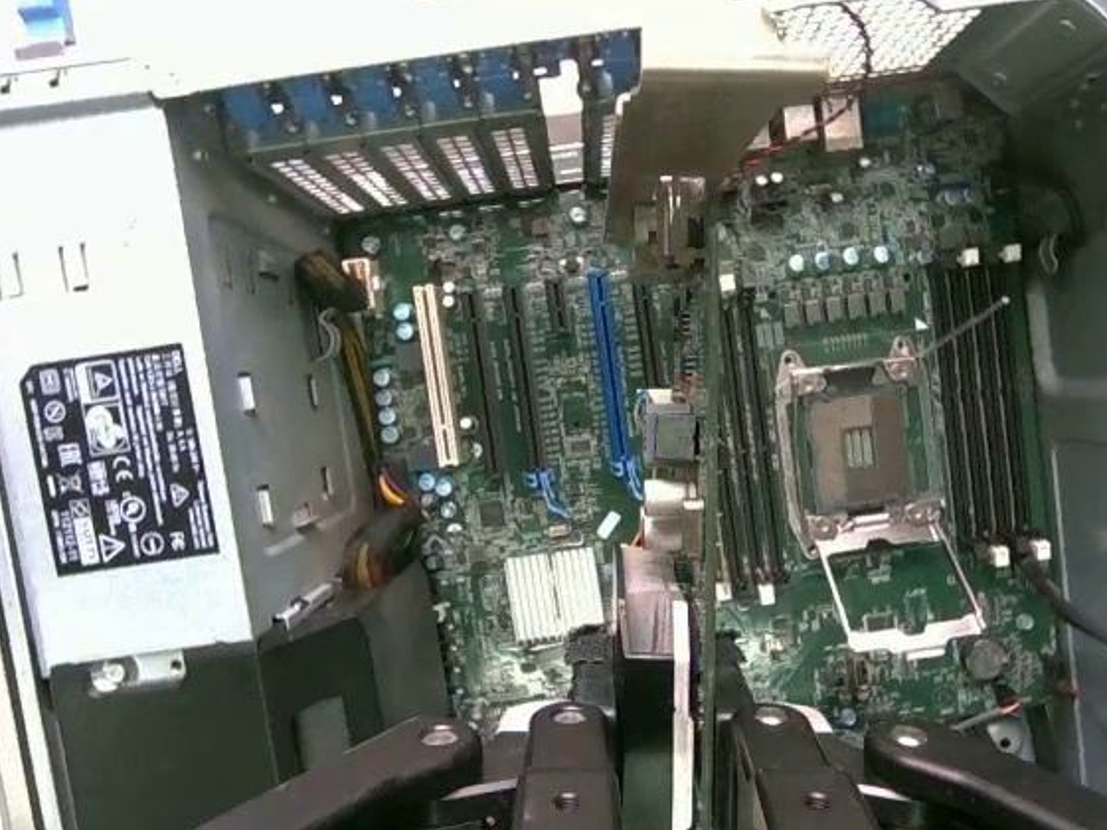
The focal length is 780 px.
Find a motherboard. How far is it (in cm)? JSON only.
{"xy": [876, 362], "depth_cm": 37.9}
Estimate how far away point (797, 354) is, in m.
0.380
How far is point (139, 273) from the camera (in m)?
0.232
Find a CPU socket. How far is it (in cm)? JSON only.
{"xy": [854, 419], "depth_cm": 38.1}
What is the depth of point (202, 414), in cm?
23.5
